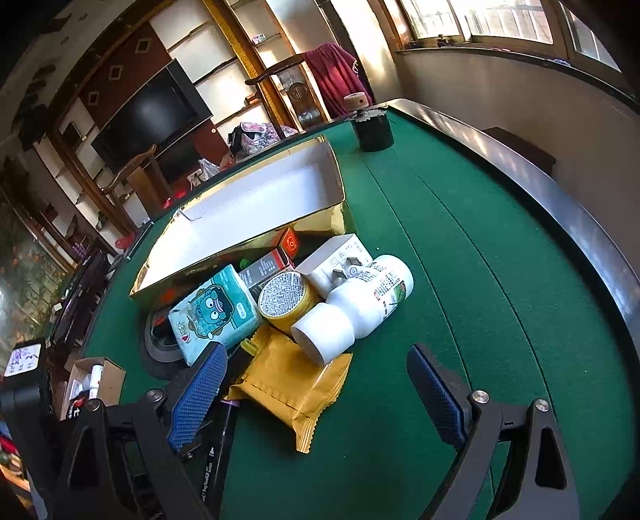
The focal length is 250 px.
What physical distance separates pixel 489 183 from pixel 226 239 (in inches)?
13.29

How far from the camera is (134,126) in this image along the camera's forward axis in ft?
4.742

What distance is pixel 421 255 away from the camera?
185 mm

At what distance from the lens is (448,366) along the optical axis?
4.95 inches

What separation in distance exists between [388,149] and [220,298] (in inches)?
12.20

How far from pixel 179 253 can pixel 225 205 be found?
0.119 m

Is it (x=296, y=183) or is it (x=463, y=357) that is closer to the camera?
(x=463, y=357)

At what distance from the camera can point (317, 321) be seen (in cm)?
12.5

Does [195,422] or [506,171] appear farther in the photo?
[506,171]

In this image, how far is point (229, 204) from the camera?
16.10 inches

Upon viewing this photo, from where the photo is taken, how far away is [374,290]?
13.6 cm

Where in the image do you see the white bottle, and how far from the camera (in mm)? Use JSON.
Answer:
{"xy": [356, 304], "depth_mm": 131}

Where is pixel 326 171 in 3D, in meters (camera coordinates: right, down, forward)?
(0.016, -0.151, 0.332)

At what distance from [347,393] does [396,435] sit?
1.67 inches

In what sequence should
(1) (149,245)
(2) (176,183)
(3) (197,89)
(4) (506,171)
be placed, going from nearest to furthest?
(4) (506,171)
(1) (149,245)
(3) (197,89)
(2) (176,183)

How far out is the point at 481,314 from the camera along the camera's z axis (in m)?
0.134

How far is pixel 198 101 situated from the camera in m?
1.469

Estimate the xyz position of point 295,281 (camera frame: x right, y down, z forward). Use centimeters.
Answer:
(-1.5, 0.3, 17.4)

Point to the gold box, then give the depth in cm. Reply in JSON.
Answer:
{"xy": [256, 216], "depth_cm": 33.2}
